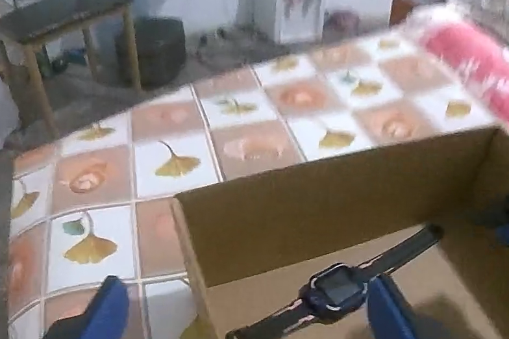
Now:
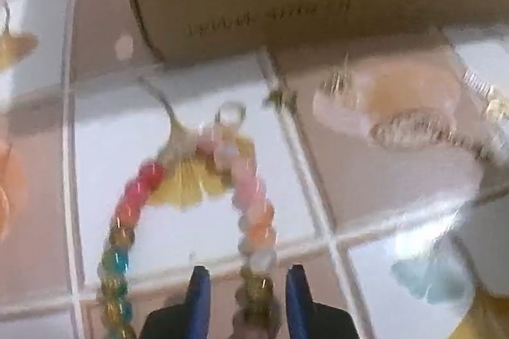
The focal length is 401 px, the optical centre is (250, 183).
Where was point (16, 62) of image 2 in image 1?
out of view
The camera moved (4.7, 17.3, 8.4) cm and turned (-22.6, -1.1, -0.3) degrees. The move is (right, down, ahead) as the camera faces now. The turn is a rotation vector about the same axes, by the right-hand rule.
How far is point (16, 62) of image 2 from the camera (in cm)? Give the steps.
In image 1: out of view, so can't triangulate
Depth by eye ≈ 19.1 cm
